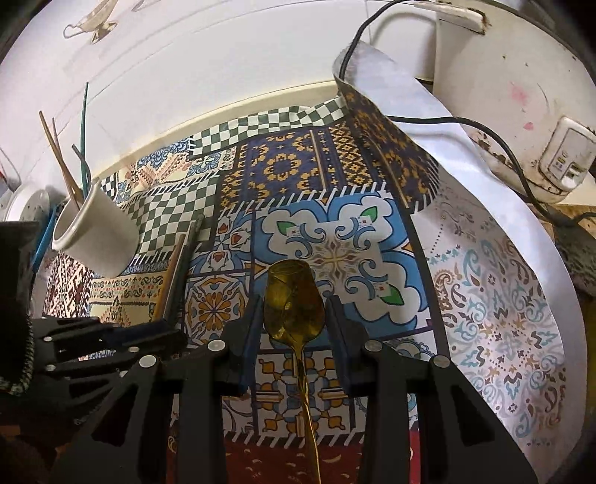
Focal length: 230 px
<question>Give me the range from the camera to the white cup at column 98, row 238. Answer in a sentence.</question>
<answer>It's about 177 millimeters away.</answer>
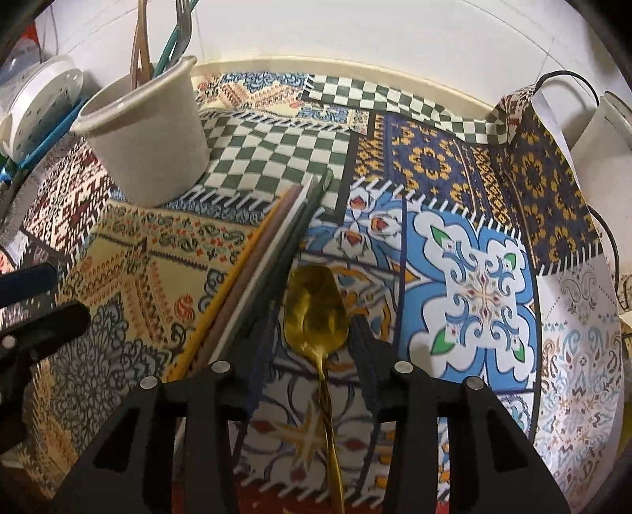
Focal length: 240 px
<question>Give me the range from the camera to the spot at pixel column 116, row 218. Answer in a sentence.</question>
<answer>It's about 153 millimeters away.</answer>
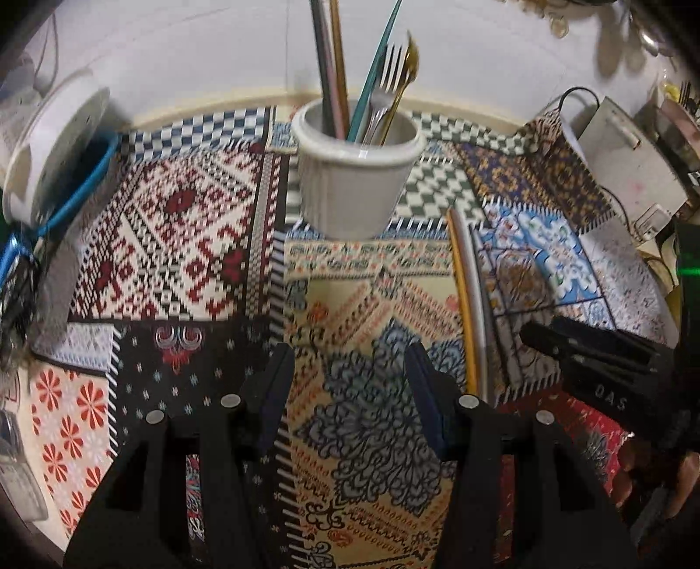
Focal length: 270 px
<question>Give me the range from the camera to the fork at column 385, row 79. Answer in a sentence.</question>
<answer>It's about 161 millimeters away.</answer>
